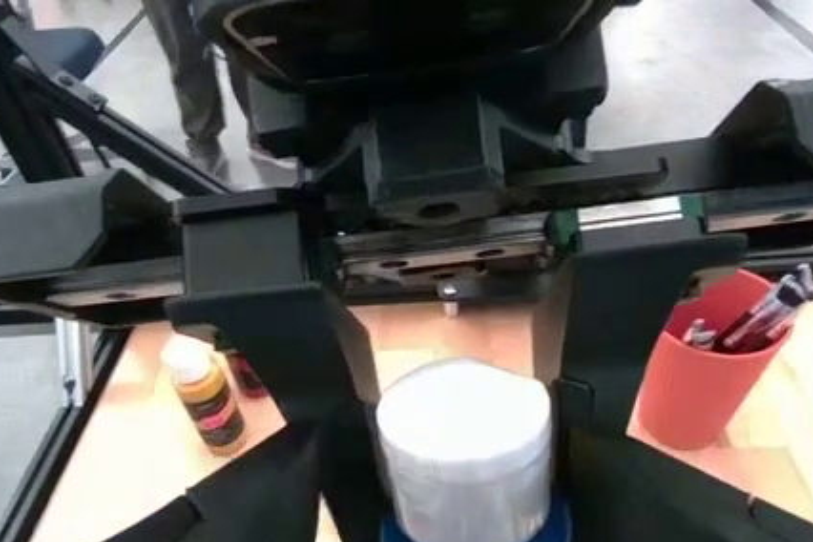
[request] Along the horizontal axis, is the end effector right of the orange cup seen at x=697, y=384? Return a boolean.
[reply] false
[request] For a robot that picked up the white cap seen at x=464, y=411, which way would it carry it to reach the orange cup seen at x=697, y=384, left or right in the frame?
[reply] right
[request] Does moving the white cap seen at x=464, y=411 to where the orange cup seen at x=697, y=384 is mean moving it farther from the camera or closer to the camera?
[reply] farther
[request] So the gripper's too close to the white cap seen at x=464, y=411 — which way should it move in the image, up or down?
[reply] down
